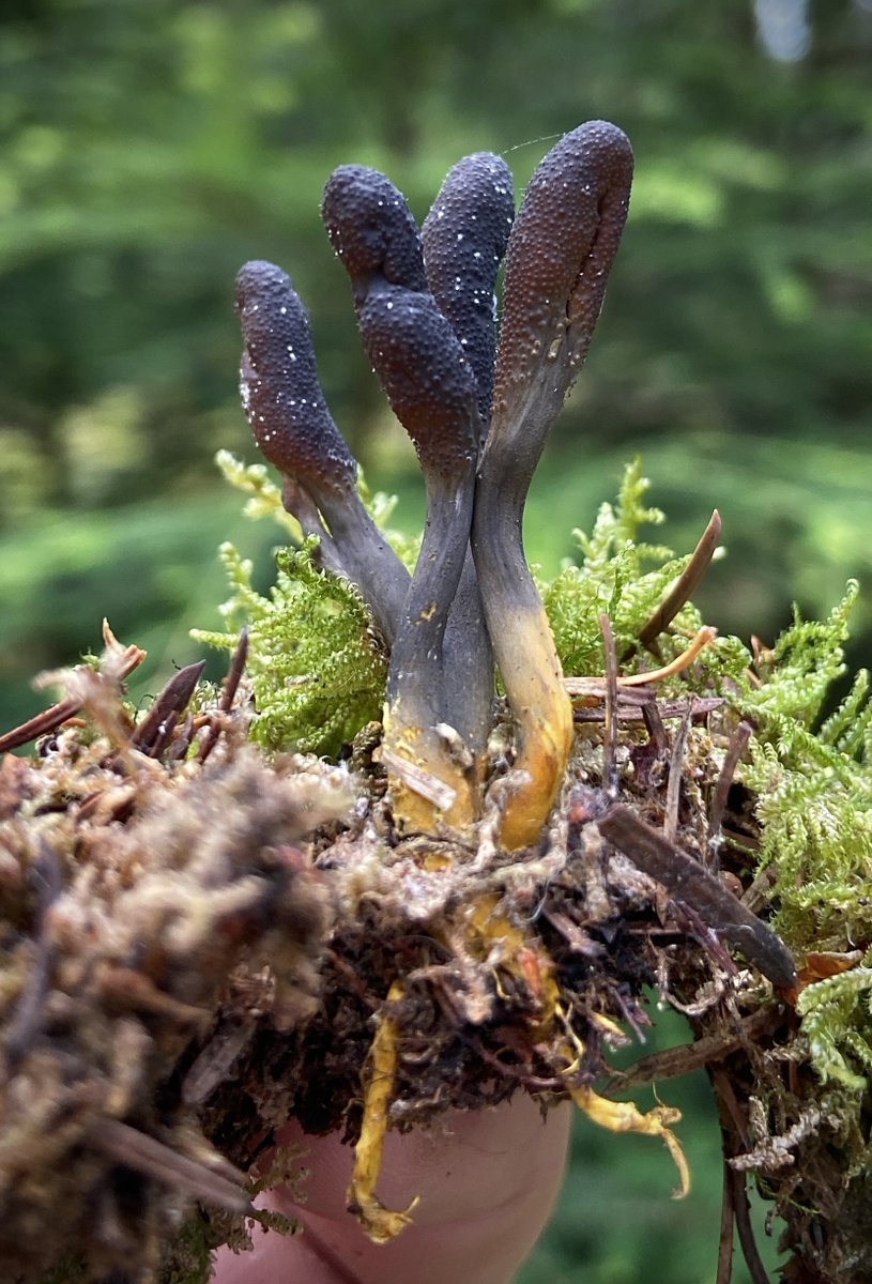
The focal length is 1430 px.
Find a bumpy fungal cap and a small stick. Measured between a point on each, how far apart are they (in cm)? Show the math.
Bumpy fungal cap: at (563, 257), depth ≈ 9.5 cm
Small stick: at (700, 892), depth ≈ 9.2 cm
Gap across the image ≈ 4.2 cm
Depth gap = 9.5 − 9.2 = 0.3 cm
Total distance = √(gap across the image² + depth gap²) = √(4.2² + 0.3²) = 4.2 cm
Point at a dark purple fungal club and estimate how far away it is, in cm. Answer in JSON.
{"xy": [524, 418], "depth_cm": 9.9}
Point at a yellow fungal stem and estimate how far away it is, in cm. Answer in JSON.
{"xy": [377, 1134], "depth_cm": 8.6}
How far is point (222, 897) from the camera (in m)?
0.071
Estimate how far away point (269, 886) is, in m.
0.072
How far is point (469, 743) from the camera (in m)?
0.098
